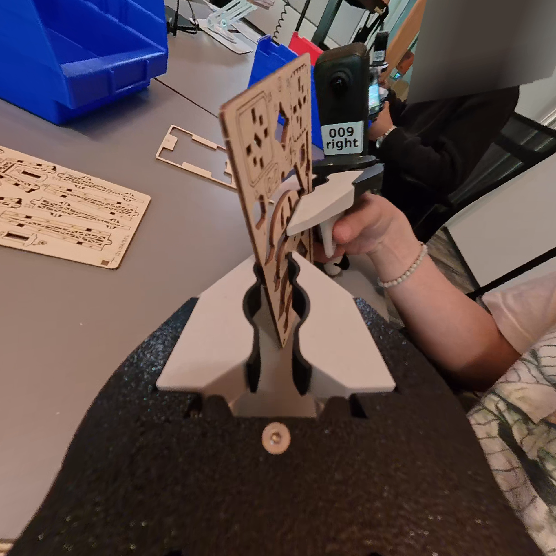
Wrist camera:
**Question:** Give me the range from the camera to the point at (33, 403). [centimeters] Digits only.
**Answer:** 11.4

**Question:** Give me the range from the camera to the point at (352, 407). [centimeters] Digits only.
**Answer:** 6.2

**Question:** Give me the range from the camera to the point at (147, 185). [centimeters] Digits only.
**Answer:** 23.1

**Question:** Give me the range from the camera to the point at (537, 183). [centimeters] Digits only.
**Answer:** 243.3

**Question:** Give me the range from the camera to the point at (306, 184). [centimeters] Digits only.
**Answer:** 15.6

**Question:** Give me the range from the camera to the point at (76, 240). [centimeters] Digits only.
**Answer:** 16.7

